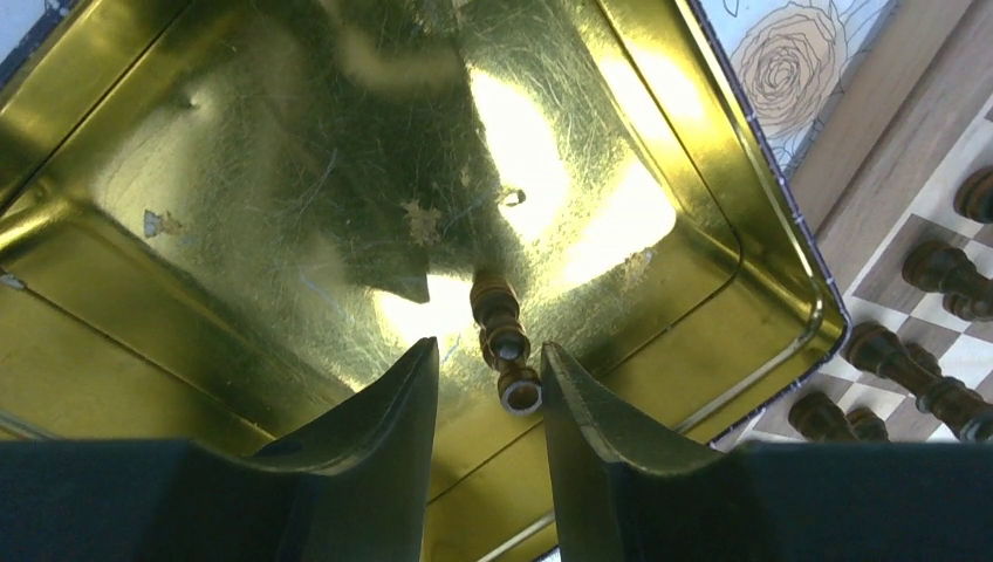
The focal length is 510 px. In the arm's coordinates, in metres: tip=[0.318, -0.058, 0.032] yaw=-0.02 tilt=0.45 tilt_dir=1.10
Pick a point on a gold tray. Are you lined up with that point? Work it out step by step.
Gold tray: pixel (278, 163)
Going straight down, the gripper lands at: (491, 349)
Offset right in the image: about -0.054 m
Offset up in the image: about 0.053 m
Image right, in the arm's axes = (cos(yaw), sin(yaw)) = (cos(-0.02), sin(-0.02)) = (1.000, -0.020)
Image up, in the arm's axes = (-sin(yaw), cos(yaw)) = (0.020, 1.000)
Move = offset right * image right + offset up * image up = -0.054 * (1.000, -0.020) + 0.053 * (0.020, 1.000) = (-0.053, 0.054) m
Goal = tip + move = (0.318, -0.058) + (-0.053, 0.054) = (0.265, -0.004) m
Distance to move = sqrt((-0.053)^2 + 0.054^2) = 0.076 m
Lined up (within 0.02 m)? 0.076 >= 0.02, so no
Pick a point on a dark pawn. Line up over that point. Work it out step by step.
Dark pawn: pixel (970, 193)
Going straight down, the gripper lands at: (491, 349)
Offset right in the image: about 0.148 m
Offset up in the image: about 0.040 m
Image right, in the arm's axes = (cos(yaw), sin(yaw)) = (cos(-0.02), sin(-0.02)) = (1.000, -0.020)
Image up, in the arm's axes = (-sin(yaw), cos(yaw)) = (0.020, 1.000)
Move = offset right * image right + offset up * image up = 0.148 * (1.000, -0.020) + 0.040 * (0.020, 1.000) = (0.149, 0.037) m
Goal = tip + move = (0.318, -0.058) + (0.149, 0.037) = (0.467, -0.021) m
Distance to move = sqrt(0.149^2 + 0.037^2) = 0.154 m
Lined up before the move (within 0.02 m)? 0.154 >= 0.02, so no
